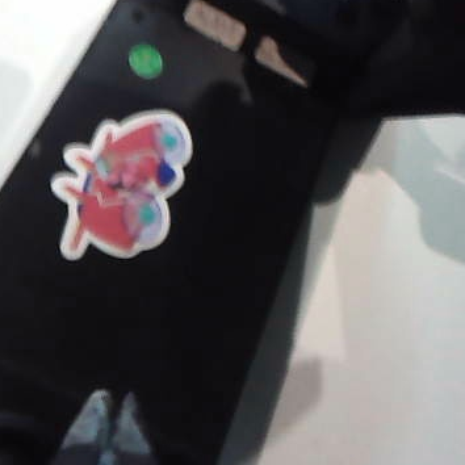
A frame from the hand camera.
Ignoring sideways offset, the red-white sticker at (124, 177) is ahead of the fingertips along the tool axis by 78 mm.
